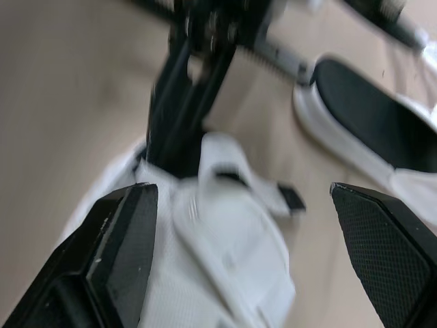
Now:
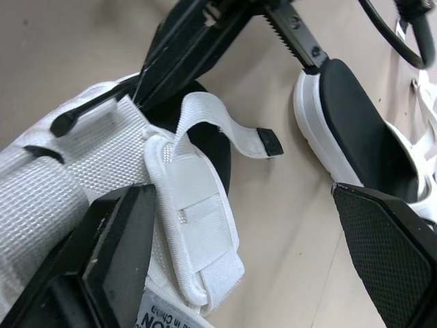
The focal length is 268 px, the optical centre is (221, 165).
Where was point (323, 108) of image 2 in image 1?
[328, 107]
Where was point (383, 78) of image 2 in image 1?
[379, 51]
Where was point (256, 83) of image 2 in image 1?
[257, 107]
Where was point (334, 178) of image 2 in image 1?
[360, 167]
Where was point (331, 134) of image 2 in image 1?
[343, 130]
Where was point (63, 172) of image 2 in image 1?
hidden
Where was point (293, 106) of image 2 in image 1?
[297, 116]
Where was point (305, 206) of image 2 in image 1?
hidden
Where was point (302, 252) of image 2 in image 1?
hidden
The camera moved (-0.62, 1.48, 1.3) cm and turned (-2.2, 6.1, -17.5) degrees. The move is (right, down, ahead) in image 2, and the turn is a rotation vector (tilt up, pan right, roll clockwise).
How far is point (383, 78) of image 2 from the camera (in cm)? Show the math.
Same point in image 1: (379, 51)
Lens distortion: small
With the camera's turn undone = (379, 51) rotated by (2.2, -6.1, 17.5) degrees = (371, 93)
Shift in y = 93 - 78 = 15 px
Pixels from centre = 93 - 165 = -72 px
Depth = (focal length * move down - pixels from centre * move ahead) / shift = (268 * 1.48 - (-72) * 1.3) / 15 = (396.64 - (-93.6)) / 15 = 490.24 / 15 = 32.7 cm
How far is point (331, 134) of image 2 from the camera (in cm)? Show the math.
Same point in image 1: (343, 130)
Lens distortion: small
With the camera's turn undone = (343, 130) rotated by (2.2, -6.1, 17.5) degrees = (317, 154)
Shift in y = 154 - 134 = 20 px
Pixels from centre = 154 - 165 = -11 px
Depth = (focal length * move down - pixels from centre * move ahead) / shift = (268 * 1.48 - (-11) * 1.3) / 20 = (396.64 - (-14.3)) / 20 = 410.94 / 20 = 20.5 cm
